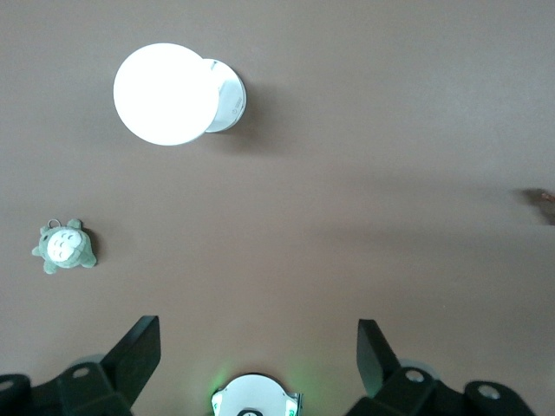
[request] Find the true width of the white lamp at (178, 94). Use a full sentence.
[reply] From the image, the width of the white lamp at (178, 94) is estimated at 11.1 cm.
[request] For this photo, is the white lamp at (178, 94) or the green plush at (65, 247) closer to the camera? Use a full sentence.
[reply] In the depth comparison of the white lamp at (178, 94) and the green plush at (65, 247), the closer one is the white lamp.
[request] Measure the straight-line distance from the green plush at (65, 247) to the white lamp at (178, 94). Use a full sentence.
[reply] The actual distance between the green plush at (65, 247) and the white lamp at (178, 94) is close to 41.0 cm.
